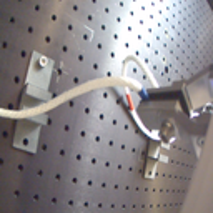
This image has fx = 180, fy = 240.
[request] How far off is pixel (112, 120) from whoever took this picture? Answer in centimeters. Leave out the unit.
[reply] 25.9
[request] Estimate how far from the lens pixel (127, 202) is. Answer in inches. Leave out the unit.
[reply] 10.9
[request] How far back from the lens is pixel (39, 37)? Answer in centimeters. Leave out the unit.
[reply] 19.5
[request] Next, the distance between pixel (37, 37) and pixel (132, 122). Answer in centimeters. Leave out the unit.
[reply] 17.3
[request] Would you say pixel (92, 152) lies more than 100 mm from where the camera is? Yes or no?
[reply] yes
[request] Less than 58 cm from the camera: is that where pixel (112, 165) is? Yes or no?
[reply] yes
